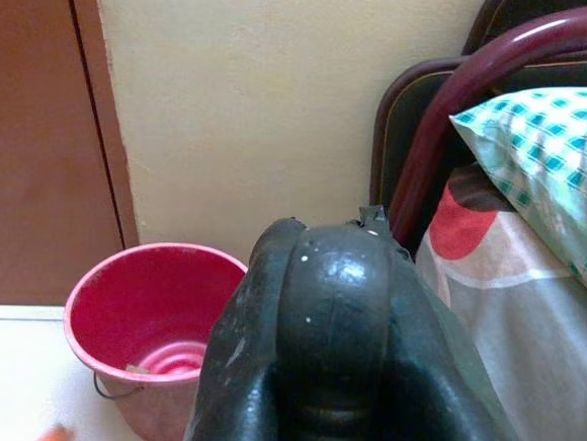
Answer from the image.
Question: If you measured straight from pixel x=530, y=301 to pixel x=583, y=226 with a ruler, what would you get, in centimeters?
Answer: The distance is about 9.1 cm.

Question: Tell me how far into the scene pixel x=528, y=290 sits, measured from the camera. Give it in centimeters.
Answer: That's 41.2 cm.

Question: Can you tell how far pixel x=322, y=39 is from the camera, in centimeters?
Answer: 59.6 cm from the camera.

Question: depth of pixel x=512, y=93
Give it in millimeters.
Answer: Its depth is about 483 mm.

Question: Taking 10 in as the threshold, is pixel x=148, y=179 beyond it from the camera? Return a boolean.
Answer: true

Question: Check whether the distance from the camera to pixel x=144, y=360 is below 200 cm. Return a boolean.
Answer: true

